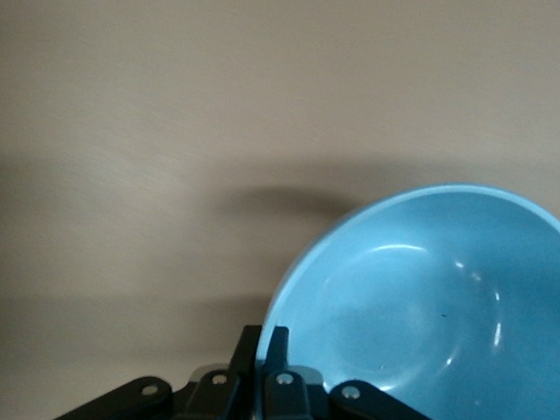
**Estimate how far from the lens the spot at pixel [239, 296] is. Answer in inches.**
The camera is separated from the spot at pixel [239, 296] by 7.7in.

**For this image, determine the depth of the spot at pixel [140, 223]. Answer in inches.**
The range from the camera to the spot at pixel [140, 223] is 7.5in.

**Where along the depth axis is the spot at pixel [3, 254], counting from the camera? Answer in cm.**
The spot at pixel [3, 254] is at a depth of 18.7cm.

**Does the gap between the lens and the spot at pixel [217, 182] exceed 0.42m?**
no

